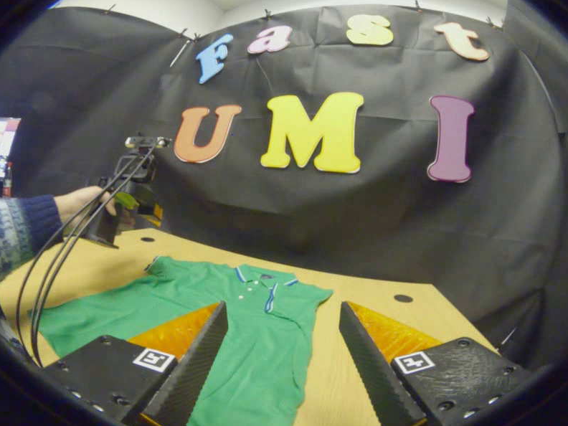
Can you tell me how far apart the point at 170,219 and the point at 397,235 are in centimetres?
92.9

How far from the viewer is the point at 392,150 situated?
610 mm

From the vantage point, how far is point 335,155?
2.267 ft

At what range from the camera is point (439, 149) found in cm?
54.1

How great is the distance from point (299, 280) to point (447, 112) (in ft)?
2.400

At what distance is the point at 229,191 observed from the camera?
2.739 ft

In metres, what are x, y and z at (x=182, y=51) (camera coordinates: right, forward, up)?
(-0.659, 1.006, 1.159)

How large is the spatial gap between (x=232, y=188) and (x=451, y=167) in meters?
0.748

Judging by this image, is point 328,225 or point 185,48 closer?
point 328,225

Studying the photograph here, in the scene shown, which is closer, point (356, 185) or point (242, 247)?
point (356, 185)

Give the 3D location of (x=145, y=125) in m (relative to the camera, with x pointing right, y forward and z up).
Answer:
(-0.743, 0.977, 0.523)

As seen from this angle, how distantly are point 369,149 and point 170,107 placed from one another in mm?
982

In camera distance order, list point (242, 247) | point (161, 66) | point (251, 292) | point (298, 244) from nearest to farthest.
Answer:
point (251, 292) → point (298, 244) → point (242, 247) → point (161, 66)

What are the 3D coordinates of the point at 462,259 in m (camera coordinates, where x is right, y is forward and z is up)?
(0.558, 0.547, -0.174)

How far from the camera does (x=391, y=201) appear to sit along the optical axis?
2.104ft

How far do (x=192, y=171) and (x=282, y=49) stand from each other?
72.9 cm

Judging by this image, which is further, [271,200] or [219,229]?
[219,229]

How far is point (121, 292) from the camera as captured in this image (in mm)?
364

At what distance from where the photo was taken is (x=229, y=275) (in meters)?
0.564

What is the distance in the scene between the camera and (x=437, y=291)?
547 millimetres

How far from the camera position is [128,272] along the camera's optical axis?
18.31 inches

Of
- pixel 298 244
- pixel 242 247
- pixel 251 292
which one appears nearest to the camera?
pixel 251 292

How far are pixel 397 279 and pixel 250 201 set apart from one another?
23.27 inches
